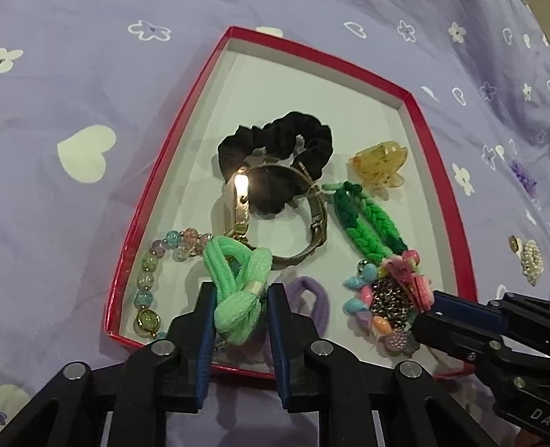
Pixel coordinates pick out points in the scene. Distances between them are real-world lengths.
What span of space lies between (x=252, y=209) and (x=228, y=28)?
7.52 inches

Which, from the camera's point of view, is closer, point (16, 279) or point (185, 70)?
point (16, 279)

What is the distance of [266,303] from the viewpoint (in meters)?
0.11

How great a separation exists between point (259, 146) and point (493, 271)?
0.867 ft

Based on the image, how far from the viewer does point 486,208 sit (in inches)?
11.74

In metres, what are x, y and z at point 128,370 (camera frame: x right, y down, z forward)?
(-0.038, 0.040, 0.065)

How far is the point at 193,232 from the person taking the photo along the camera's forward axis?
5.80 inches

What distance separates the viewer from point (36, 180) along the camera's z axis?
0.390ft

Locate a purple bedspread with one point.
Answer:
(17,132)

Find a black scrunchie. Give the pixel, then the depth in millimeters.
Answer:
(280, 151), 192 millimeters

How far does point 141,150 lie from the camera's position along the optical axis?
15.7 cm

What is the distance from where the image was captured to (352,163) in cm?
22.0

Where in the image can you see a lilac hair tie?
(312, 302)

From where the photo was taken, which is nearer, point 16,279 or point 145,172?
point 16,279

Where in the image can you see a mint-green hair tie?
[237, 285]

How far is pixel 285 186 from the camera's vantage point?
0.17 meters

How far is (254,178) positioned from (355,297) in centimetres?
9.0

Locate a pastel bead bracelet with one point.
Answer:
(147, 281)

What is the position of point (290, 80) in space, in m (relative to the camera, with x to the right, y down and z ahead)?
(0.017, -0.137, 0.261)

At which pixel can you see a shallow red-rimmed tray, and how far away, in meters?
(166, 171), 0.150 meters

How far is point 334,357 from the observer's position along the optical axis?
0.251 feet

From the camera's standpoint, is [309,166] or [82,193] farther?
[309,166]

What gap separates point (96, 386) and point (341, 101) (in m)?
0.29
